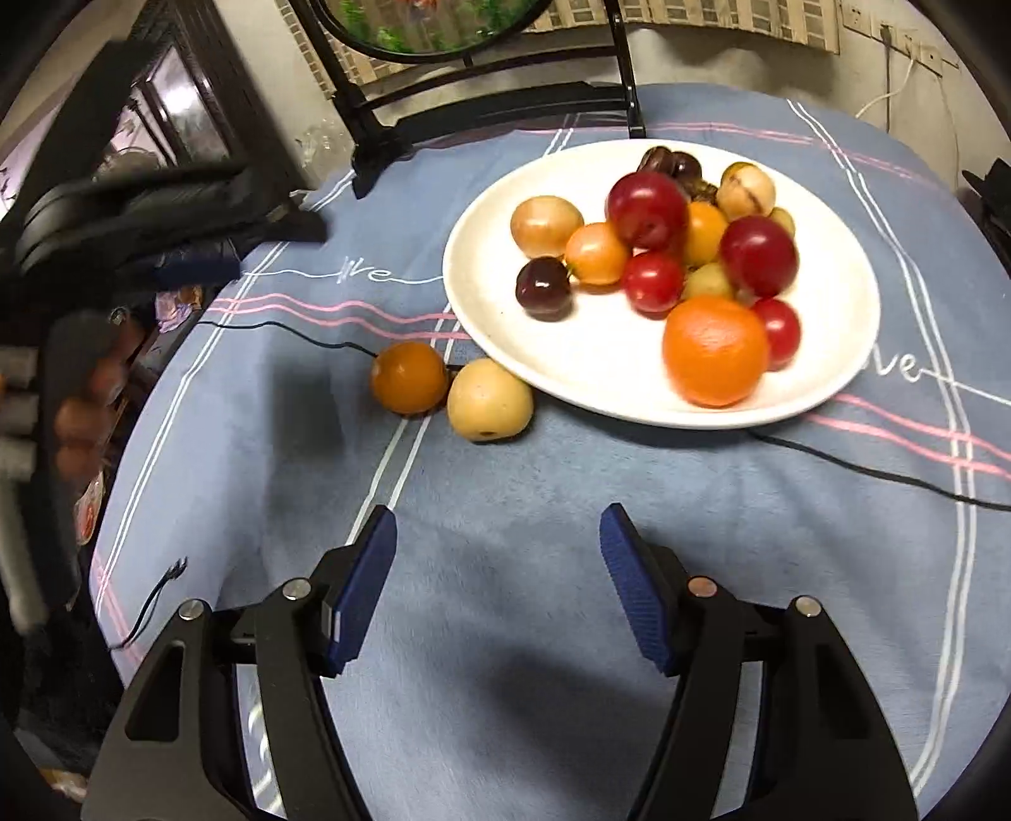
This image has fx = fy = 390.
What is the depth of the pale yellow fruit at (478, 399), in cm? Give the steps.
True size ~ 3.7 cm
Edge pixels: (453, 381), (522, 430)
Size in pixels = sqrt((522 - 453)**2 + (430 - 381)**2) = 85 px
Distance from the camera = focal length * true size / size in pixels = 390 * 3.7 / 85 = 17.0 cm
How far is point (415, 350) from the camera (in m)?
0.19
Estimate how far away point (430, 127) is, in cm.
38.7
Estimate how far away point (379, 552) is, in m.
0.10
